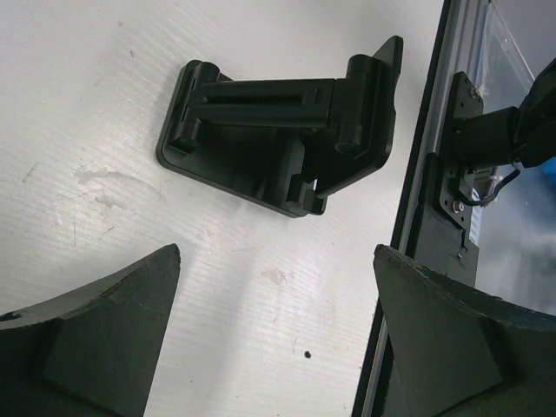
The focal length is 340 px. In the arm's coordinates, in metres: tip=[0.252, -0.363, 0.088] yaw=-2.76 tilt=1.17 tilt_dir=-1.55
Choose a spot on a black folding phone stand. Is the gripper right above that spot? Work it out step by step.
Black folding phone stand: at (281, 143)
Where the gripper would land: (201, 256)
Offset right in the image ≈ 0.049 m
Offset up in the image ≈ 0.077 m
Image right, in the arm's axes = (cos(yaw), sin(yaw)) = (cos(-2.76), sin(-2.76)) = (-0.928, -0.372)
Image up, in the arm's axes = (-sin(yaw), cos(yaw)) = (0.372, -0.928)
Move = offset right * image right + offset up * image up = 0.049 * (-0.928, -0.372) + 0.077 * (0.372, -0.928) = (-0.017, -0.090) m
Goal = tip + move = (0.252, -0.363) + (-0.017, -0.090) = (0.235, -0.453) m
Length of the move = sqrt((-0.017)^2 + (-0.090)^2) = 0.092 m
Lined up (within 0.02 m)? 0.092 >= 0.02, so no
